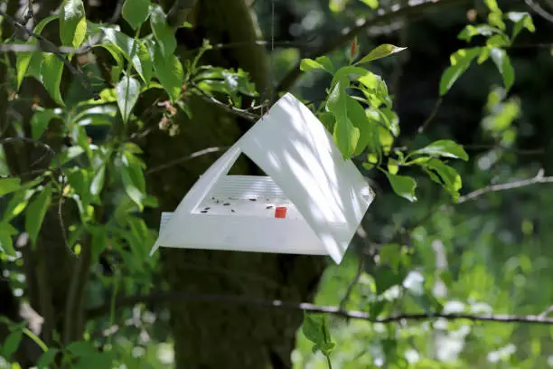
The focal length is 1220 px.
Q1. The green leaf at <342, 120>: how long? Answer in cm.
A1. 8 centimeters

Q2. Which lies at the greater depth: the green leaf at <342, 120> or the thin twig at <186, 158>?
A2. the thin twig

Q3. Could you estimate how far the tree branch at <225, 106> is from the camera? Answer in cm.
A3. 147 centimeters

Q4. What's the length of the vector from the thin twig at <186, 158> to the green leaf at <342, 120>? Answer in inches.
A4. 20 inches

